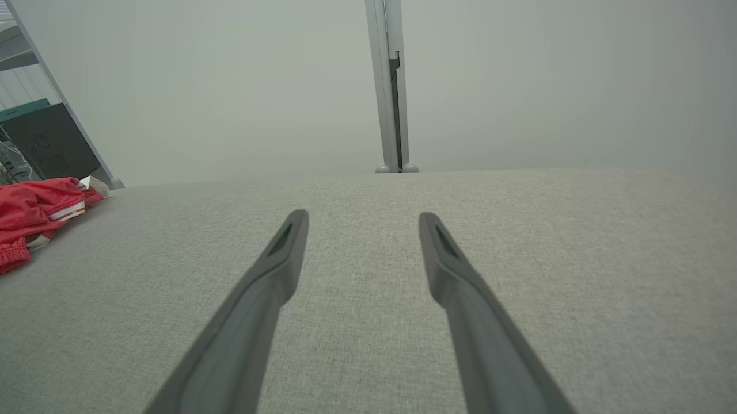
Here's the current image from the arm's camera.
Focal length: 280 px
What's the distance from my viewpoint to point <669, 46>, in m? Estimated at 0.470m.
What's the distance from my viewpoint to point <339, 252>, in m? Estimated at 0.269m.
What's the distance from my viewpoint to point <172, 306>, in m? Estimated at 0.239m.
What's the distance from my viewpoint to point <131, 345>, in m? Estimated at 0.213m.
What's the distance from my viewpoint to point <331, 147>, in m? Estimated at 0.718m.
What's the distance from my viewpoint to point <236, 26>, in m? Estimated at 0.604m.
